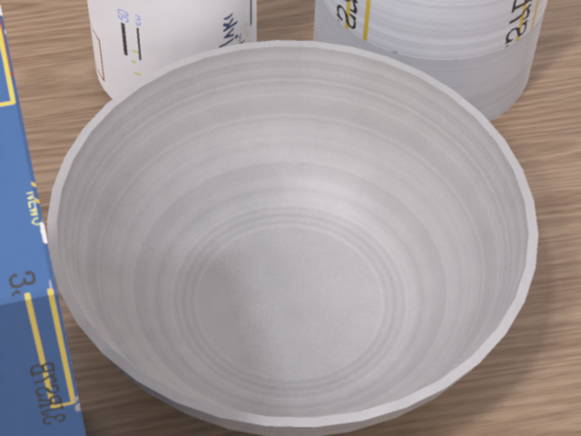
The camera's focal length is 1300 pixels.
[request] I'm wondering how far the spot at <414, 306> is from the bowl at <292, 236>. Give it in m. Reply in plain English.
[reply] Measured in 3D, the distance from the bowl at <292, 236> to the spot at <414, 306> is 0.052 m.
[request] I'm wondering how far the spot at <253, 246> is from the spot at <133, 232>. Give it in m. Reply in plain English.
[reply] From the spot at <133, 232> to the spot at <253, 246> it is 0.044 m.
[request] Is the spot at <253, 246> less than 0.2 m away from where the picture was taken?
[reply] no
